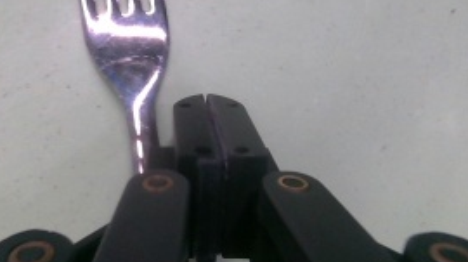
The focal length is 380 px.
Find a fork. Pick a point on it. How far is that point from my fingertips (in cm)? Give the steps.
Where the fingertips would meet: pixel (195, 147), depth ≈ 10.8 cm
Fork: pixel (125, 32), depth ≈ 10.8 cm
Forward = object depth − fingertip depth = 10.8 − 10.8 = 0.0 cm
Right of the fingertips ≈ -2.0 cm
Down from the fingertips ≈ -3.3 cm
Straight-line distance = √(forward² + right² + down²) = √(0.0² + (-2.0)² + (-3.3)²) = 3.9 cm
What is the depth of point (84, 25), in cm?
10.6
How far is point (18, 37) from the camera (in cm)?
10.3
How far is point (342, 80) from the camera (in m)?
0.118
